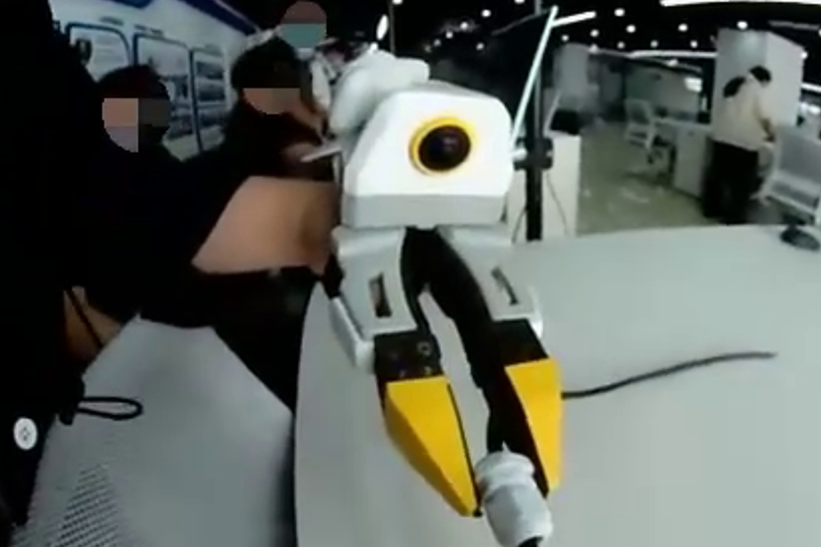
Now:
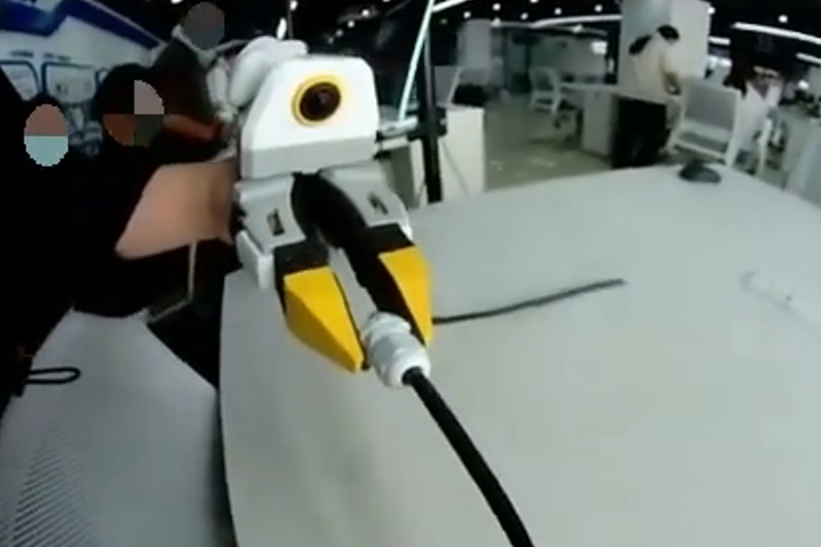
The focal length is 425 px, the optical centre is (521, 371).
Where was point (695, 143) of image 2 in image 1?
[787, 195]
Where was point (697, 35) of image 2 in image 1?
[790, 79]
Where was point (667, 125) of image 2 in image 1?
[759, 173]
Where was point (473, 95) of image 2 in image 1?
[569, 120]
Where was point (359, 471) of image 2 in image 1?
[443, 542]
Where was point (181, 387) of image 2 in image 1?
[253, 406]
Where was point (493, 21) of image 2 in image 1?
[591, 47]
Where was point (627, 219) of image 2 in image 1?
[730, 285]
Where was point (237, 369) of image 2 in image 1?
[315, 397]
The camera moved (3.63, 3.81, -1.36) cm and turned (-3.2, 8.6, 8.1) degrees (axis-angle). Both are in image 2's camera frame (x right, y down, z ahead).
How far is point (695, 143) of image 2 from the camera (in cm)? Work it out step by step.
Match in image 1: (787, 195)
Lens distortion: too large to triangulate
Depth by eye ≈ 237.0 cm
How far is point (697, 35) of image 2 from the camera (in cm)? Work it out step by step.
Match in image 1: (790, 79)
Lens distortion: too large to triangulate
Depth by eye ≈ 380.4 cm
